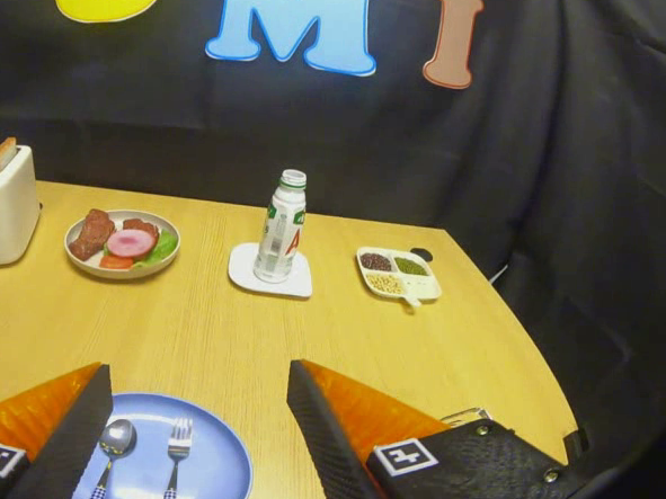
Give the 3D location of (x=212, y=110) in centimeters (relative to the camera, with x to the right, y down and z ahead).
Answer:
(-20.6, -28.8, 58.5)

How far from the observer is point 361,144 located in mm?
692

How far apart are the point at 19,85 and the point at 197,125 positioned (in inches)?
15.60

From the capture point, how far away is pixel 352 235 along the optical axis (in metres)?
0.727

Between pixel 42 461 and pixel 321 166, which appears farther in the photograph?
pixel 321 166

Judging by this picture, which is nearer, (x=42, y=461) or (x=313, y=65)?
(x=42, y=461)

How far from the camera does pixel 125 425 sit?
25.3 centimetres

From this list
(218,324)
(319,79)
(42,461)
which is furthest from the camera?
(319,79)

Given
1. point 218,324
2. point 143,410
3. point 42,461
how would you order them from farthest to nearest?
point 218,324, point 143,410, point 42,461

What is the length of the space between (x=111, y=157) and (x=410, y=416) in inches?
28.11

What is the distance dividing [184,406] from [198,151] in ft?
1.719

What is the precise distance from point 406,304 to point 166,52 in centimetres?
64.3

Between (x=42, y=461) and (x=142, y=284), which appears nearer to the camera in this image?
(x=42, y=461)

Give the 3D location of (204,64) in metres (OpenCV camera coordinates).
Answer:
(-0.204, -0.375, 0.532)

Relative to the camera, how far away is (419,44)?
0.594 meters

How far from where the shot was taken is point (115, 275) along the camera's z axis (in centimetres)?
41.9

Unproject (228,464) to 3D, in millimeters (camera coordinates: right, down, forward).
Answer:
(-70, 223, 260)

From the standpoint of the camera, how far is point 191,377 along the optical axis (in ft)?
1.150

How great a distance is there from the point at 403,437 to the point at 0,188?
495mm

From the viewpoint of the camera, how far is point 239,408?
0.338m

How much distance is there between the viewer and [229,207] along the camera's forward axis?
697 mm

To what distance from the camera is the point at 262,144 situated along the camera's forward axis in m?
0.648

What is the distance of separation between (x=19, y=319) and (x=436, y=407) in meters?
0.534
